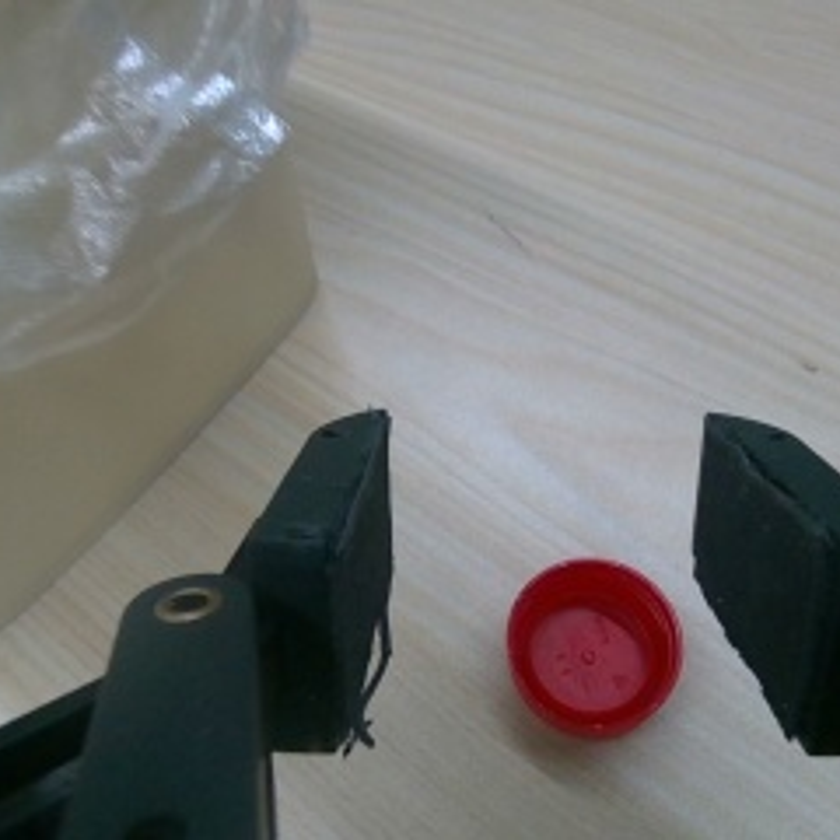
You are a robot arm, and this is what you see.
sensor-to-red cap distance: 15.0 cm.
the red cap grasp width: 3.2 cm.
